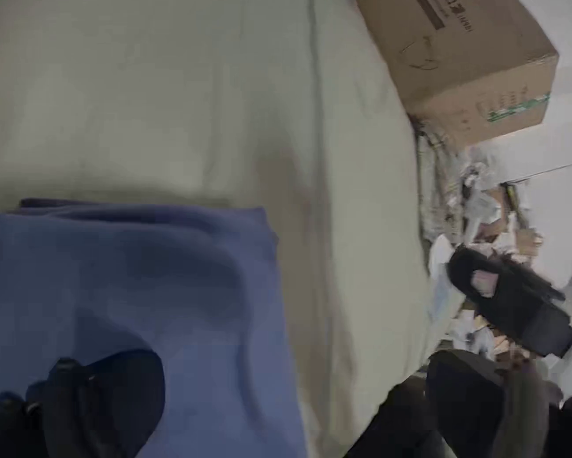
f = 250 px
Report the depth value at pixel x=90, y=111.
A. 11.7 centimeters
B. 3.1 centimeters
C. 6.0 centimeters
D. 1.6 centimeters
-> A. 11.7 centimeters
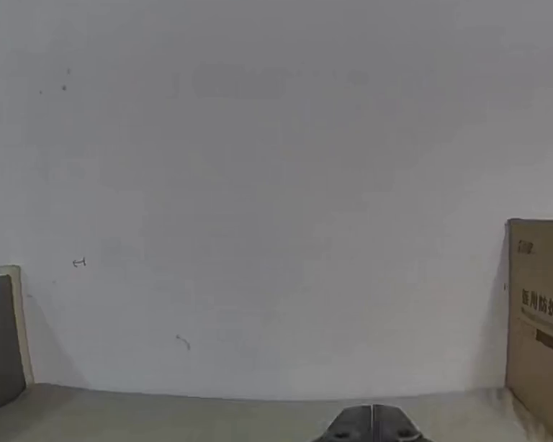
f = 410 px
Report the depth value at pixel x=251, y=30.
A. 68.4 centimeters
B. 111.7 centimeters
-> B. 111.7 centimeters
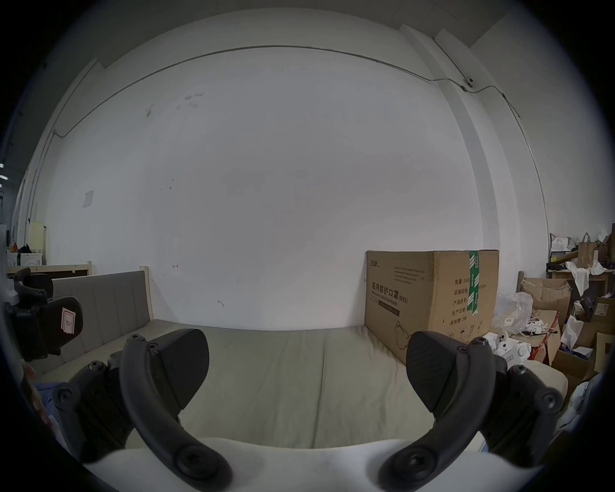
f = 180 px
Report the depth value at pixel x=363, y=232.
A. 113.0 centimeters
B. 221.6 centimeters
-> A. 113.0 centimeters
